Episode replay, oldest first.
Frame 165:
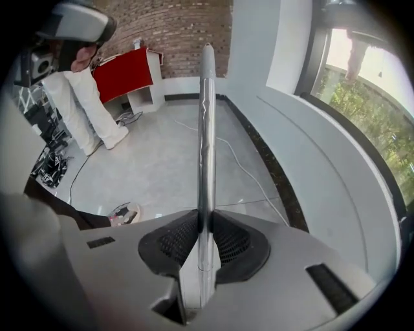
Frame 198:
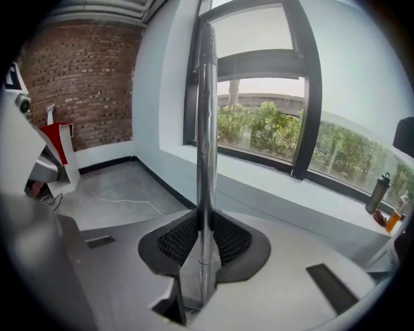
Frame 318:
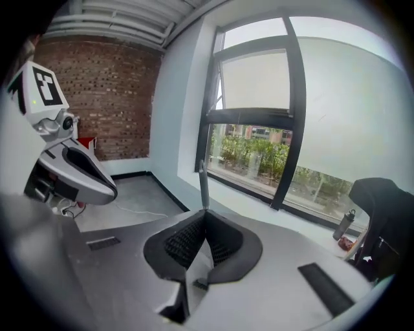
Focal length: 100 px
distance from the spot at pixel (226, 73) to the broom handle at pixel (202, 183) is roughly 137.2cm
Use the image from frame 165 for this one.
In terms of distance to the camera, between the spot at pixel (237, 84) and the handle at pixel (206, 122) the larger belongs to the spot at pixel (237, 84).
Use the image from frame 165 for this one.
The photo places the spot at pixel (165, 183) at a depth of 44.3cm.
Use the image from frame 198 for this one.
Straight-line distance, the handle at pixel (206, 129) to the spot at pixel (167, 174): 75.5cm.
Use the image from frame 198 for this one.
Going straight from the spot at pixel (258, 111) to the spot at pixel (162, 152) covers 77.7cm.
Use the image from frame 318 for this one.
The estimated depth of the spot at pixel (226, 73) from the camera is 90.9cm.
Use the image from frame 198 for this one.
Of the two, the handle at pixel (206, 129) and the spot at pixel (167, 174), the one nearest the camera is the handle at pixel (206, 129).
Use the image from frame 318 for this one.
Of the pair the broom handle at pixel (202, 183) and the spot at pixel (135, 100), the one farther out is the spot at pixel (135, 100).
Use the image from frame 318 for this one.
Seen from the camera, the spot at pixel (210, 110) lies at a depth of 101.0cm.
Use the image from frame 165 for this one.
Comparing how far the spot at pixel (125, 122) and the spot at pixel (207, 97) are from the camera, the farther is the spot at pixel (125, 122).
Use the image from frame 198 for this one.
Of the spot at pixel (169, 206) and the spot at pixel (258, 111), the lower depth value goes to the spot at pixel (258, 111).
